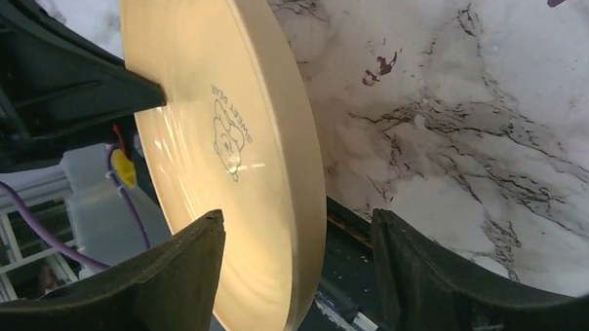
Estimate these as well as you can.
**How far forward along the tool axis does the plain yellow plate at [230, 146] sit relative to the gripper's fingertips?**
54 mm.

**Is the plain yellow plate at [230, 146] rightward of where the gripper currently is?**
No.

